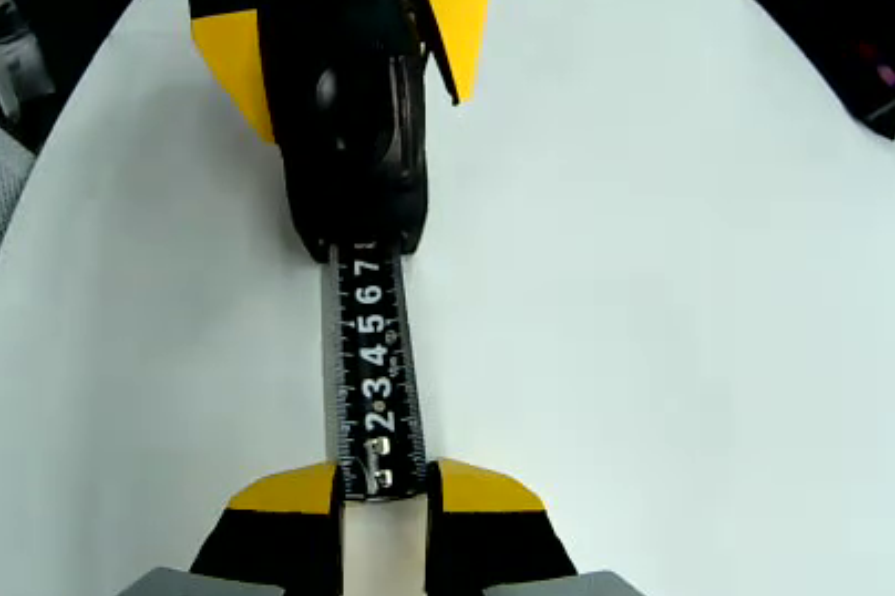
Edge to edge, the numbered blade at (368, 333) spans 0.9in.
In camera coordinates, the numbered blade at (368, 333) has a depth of 5.3in.
